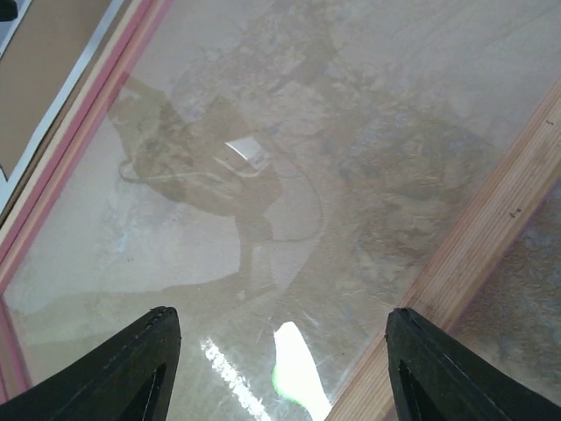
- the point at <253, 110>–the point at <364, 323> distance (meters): 0.138
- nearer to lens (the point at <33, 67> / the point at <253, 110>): point at <253, 110>
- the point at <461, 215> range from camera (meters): 0.135
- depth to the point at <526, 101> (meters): 0.135
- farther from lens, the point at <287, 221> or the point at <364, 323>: point at <287, 221>
